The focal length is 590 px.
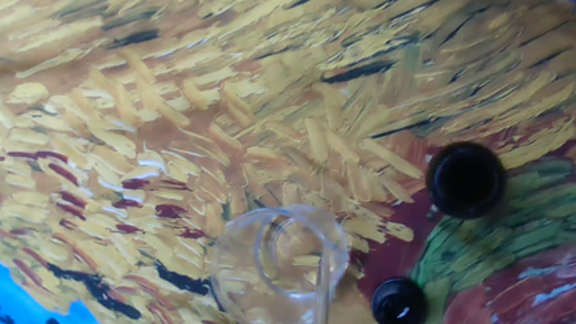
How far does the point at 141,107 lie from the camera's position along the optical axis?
527mm

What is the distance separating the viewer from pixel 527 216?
45.9cm

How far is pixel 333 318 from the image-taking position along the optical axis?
1.607 ft

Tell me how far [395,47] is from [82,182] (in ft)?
0.976

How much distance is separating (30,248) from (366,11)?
36.4cm

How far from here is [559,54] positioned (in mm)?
456

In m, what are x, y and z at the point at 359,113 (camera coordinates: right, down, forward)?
(0.060, -0.041, 0.488)

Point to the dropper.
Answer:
(319, 320)

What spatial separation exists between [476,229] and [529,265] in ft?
0.165

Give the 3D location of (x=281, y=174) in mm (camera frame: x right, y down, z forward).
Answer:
(-5, 11, 502)

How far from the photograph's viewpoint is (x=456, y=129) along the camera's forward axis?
471 mm

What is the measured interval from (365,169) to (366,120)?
0.040m

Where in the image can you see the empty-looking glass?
(278, 268)

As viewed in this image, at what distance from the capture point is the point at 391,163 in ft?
1.582

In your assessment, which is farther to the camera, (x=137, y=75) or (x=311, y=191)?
(x=137, y=75)

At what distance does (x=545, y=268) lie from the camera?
0.455 meters

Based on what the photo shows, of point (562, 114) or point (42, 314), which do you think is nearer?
point (562, 114)

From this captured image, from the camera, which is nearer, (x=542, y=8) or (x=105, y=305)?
(x=542, y=8)

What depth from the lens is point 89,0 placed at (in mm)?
539
